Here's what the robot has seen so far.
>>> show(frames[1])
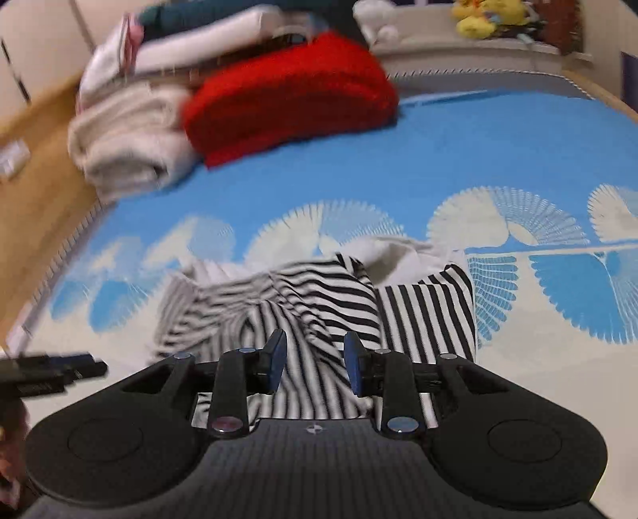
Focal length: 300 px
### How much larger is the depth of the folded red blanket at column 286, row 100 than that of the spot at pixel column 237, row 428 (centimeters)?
57.8 centimetres

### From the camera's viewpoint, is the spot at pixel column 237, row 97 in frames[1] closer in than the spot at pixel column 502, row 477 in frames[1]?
No

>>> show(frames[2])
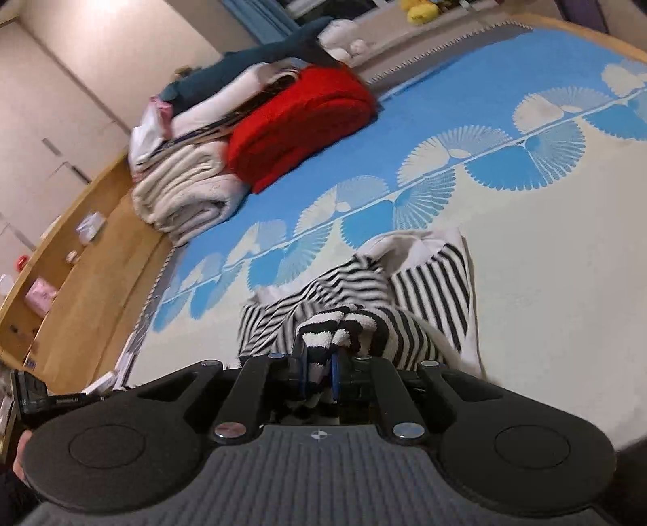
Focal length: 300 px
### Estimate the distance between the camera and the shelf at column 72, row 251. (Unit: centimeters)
102.8 centimetres

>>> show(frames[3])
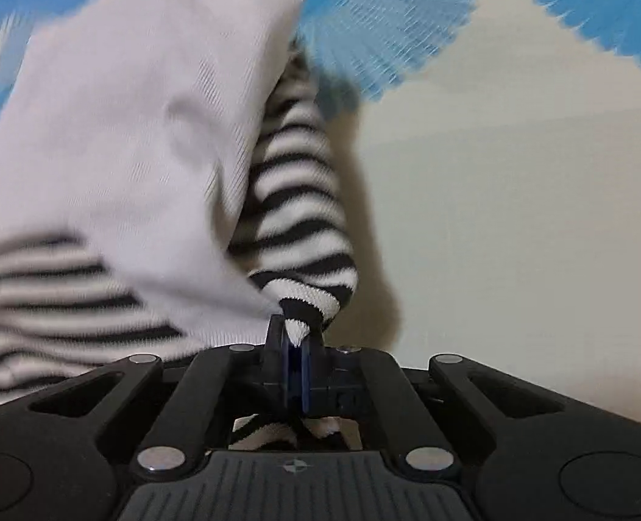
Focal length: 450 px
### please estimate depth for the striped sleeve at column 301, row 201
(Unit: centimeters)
17.1 centimetres

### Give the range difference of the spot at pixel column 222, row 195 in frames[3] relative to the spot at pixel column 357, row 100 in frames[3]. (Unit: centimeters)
-8.8 centimetres

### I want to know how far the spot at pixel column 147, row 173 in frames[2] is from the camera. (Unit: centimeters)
118.7 centimetres

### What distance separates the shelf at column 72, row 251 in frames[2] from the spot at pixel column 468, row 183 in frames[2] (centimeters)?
148.9 centimetres

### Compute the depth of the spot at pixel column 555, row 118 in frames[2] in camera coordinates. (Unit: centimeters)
41.2 centimetres

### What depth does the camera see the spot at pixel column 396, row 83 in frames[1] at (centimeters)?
89.2 centimetres

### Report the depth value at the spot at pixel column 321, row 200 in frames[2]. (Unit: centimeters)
78.9 centimetres

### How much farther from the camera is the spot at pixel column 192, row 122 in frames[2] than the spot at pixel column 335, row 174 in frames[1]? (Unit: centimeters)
45.8 centimetres

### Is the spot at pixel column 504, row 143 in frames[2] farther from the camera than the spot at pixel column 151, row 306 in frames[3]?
Yes

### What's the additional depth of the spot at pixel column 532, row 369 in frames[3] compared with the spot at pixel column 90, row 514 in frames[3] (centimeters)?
13.3 centimetres

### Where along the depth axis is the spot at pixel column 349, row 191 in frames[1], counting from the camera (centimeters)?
54.5 centimetres

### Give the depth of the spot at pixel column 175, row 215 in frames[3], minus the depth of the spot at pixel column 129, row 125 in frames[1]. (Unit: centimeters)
-57.8 centimetres

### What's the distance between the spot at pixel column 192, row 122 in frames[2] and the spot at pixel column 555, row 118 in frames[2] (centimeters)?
122.7 centimetres

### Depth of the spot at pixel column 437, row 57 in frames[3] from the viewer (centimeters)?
24.8 centimetres

